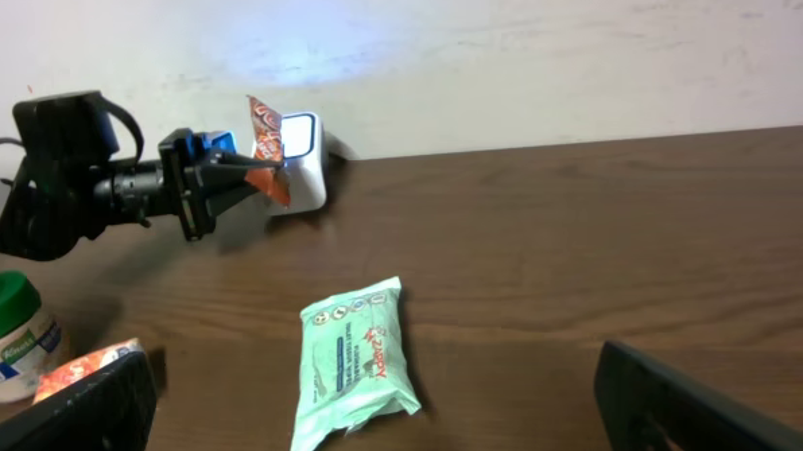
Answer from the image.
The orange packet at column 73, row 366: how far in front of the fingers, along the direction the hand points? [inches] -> 6.8 in more.
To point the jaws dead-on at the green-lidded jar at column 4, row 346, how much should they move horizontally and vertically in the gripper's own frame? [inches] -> Move the gripper 10.4 in to the left and 5.4 in down.
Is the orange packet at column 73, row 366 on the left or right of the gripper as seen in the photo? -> My answer: left.
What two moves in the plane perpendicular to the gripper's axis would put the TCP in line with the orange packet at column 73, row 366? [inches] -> To center the orange packet at column 73, row 366 on the tool axis, the gripper moves 8.6 in to the left and 6.1 in down.
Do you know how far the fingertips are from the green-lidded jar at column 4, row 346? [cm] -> About 34.7 cm from the green-lidded jar at column 4, row 346.
